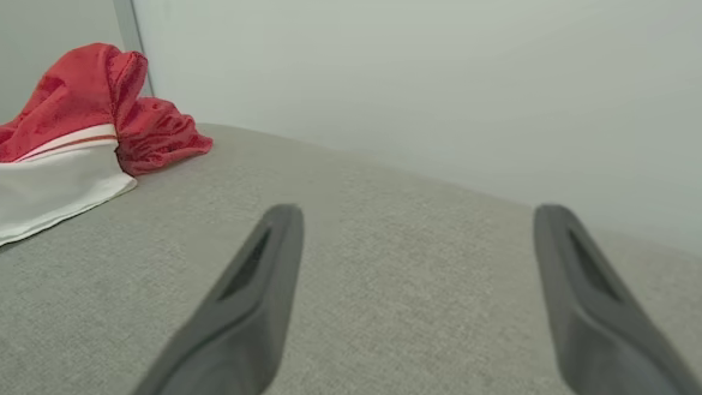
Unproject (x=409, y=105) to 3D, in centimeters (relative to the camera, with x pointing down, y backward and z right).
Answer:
(-11.4, -71.1, 7.3)

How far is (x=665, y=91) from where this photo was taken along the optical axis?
0.50 m

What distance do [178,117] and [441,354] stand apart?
1.192 feet

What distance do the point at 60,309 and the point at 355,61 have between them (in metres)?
0.49

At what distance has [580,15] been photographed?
1.742 ft

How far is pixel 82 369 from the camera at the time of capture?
1.002ft

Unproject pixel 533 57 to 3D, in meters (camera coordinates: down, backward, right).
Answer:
(-0.144, -0.579, 0.186)

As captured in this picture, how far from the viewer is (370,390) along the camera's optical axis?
0.27 meters

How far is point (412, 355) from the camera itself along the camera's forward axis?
0.29 meters

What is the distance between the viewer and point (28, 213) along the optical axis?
18.14 inches

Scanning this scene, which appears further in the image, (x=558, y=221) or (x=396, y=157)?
(x=396, y=157)

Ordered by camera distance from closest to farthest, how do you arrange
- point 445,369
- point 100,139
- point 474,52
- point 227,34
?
point 445,369 < point 100,139 < point 474,52 < point 227,34

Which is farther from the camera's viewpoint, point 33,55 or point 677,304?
point 33,55

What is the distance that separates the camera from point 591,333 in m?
0.08

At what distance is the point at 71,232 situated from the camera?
441 millimetres

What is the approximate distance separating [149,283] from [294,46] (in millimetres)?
513

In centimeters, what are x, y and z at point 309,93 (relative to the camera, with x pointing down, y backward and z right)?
(-14.7, -82.6, -5.7)

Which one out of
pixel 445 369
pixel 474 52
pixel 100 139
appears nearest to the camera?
pixel 445 369

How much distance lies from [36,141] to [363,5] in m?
0.39

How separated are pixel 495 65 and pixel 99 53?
37.7 cm

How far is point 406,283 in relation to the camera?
344 millimetres

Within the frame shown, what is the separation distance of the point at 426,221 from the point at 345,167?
133 millimetres
